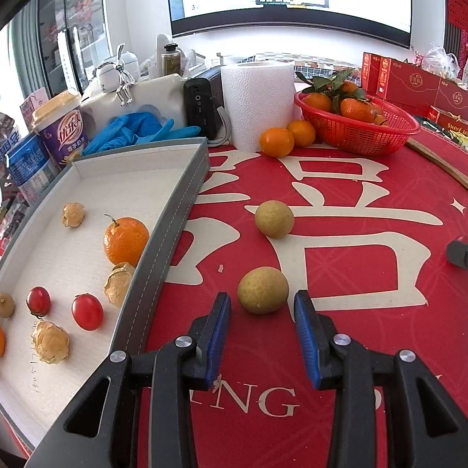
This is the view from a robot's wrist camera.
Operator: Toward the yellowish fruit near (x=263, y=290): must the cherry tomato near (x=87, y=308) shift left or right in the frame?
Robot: right
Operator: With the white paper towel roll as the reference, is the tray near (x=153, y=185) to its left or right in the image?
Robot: left
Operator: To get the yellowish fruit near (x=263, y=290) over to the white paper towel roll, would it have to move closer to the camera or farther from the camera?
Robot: farther
